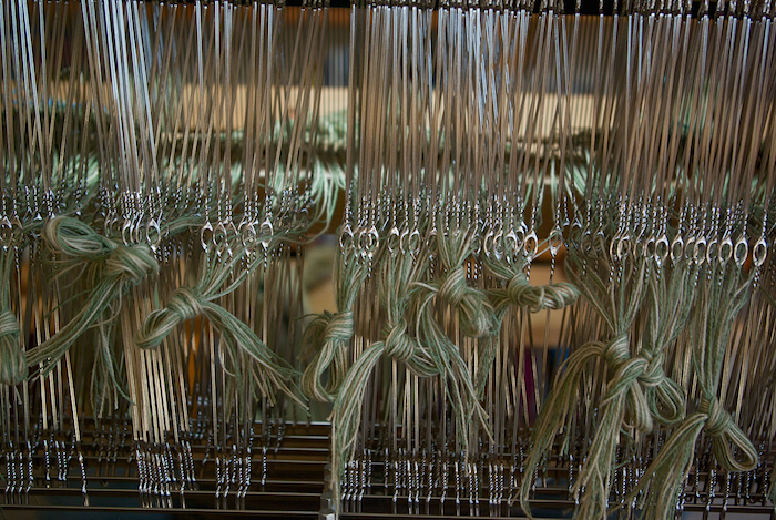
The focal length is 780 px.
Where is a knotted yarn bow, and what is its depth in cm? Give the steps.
Location: (406, 353)
Opposite edges: (337, 501), (426, 266)
Apparent size = √((426 − 337)² + (501 − 266)²) = 251 px
Real size ≈ 13.5 cm
Distance from the camera = focal length × real size / apparent size = 780 × 13.5 / 251 = 42.0 cm
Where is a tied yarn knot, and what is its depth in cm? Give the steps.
Location: (231, 339)
Opposite edges: (153, 311), (304, 404)
Apparent size = √((304 − 153)² + (404 − 311)²) = 177 px
Real size ≈ 9.6 cm
Distance from the camera = focal length × real size / apparent size = 780 × 9.6 / 177 = 42.3 cm
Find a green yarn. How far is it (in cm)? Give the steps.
Location: (623, 385)
Opposite edges: (581, 516), (630, 258)
Apparent size = √((630 − 581)² + (516 − 258)²) = 263 px
Real size ≈ 14.0 cm
Distance from the camera = focal length × real size / apparent size = 780 × 14.0 / 263 = 41.5 cm
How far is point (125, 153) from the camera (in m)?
0.430
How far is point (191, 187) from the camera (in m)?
0.468
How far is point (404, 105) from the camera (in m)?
0.425
